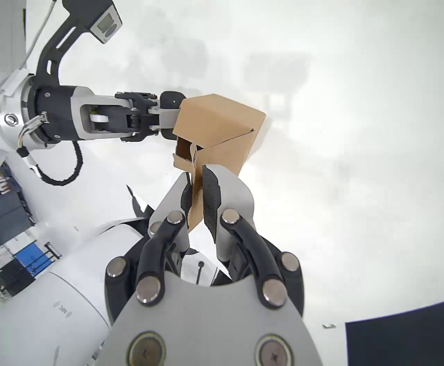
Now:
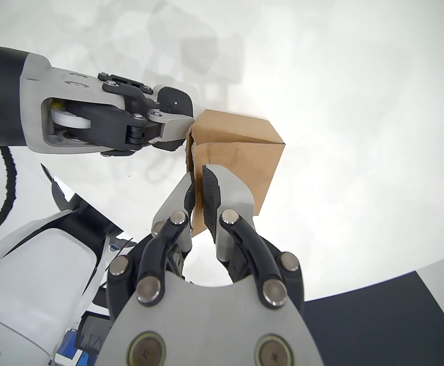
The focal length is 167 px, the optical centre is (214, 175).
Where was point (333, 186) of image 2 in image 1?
[362, 153]
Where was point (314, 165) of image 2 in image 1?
[328, 132]
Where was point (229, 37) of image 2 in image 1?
[212, 38]
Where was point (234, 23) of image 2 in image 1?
[213, 26]
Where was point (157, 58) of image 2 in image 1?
[169, 74]
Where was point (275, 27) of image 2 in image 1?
[245, 14]
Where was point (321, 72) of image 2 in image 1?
[300, 33]
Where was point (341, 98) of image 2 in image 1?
[333, 50]
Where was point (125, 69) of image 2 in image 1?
[152, 89]
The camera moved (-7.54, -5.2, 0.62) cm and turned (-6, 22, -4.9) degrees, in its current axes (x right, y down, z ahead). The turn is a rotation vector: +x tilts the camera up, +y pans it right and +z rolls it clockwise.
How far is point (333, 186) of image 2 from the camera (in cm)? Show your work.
Match in image 1: (362, 153)
Lens distortion: too large to triangulate
Depth ≈ 23.2 cm
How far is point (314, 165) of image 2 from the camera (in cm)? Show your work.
Match in image 1: (328, 132)
Lens distortion: too large to triangulate
Depth ≈ 22.1 cm
